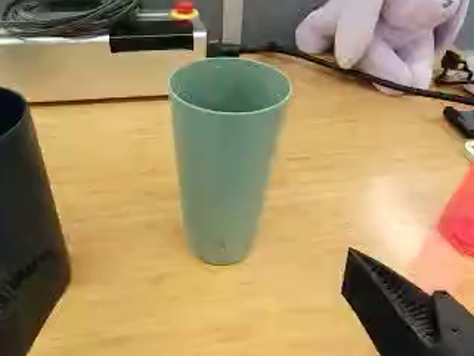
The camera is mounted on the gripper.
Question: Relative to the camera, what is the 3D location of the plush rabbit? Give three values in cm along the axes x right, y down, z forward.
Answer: [29.1, -24.7, 52.1]

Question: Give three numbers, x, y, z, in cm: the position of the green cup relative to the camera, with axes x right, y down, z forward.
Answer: [2.1, -6.3, 29.8]

